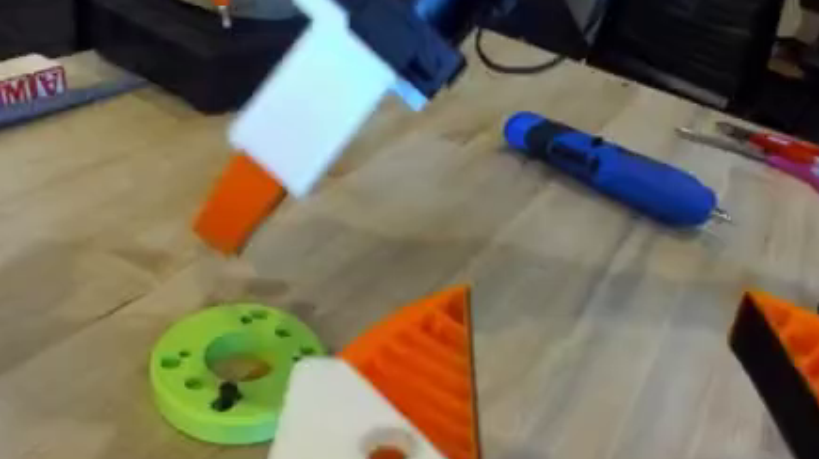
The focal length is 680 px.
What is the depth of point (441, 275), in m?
0.484
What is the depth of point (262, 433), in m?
0.332
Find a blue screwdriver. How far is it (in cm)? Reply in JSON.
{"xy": [610, 170], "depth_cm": 60.9}
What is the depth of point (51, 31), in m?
2.590
